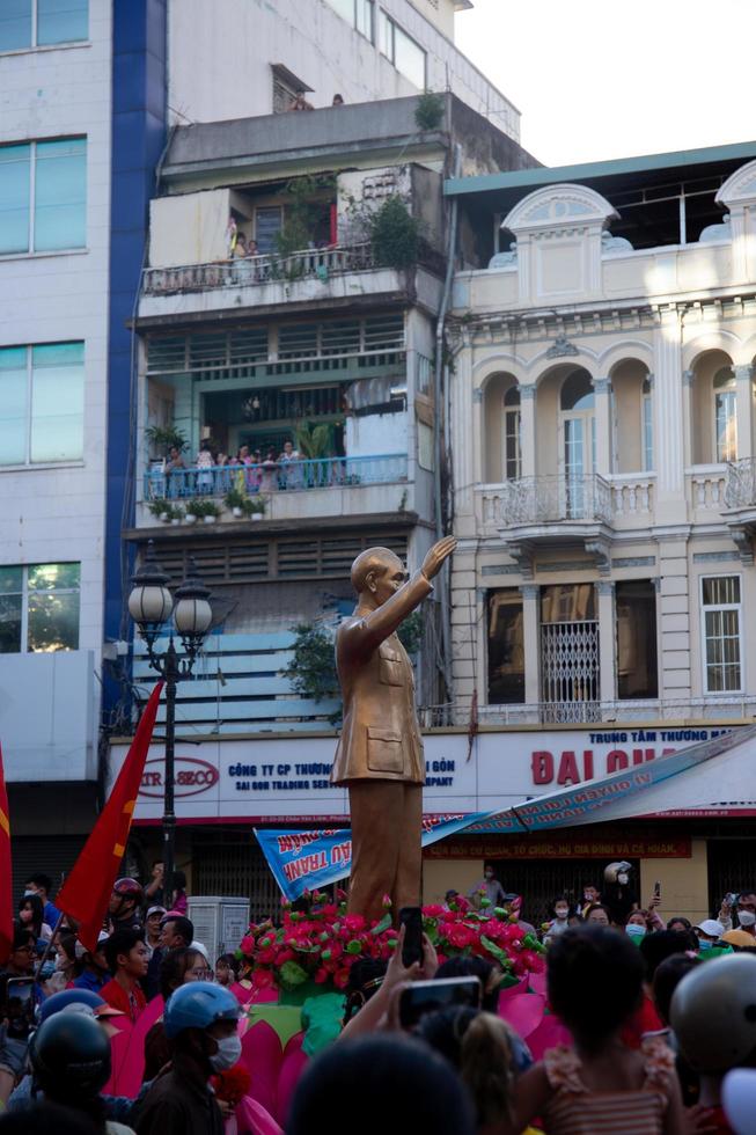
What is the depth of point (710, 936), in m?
14.609
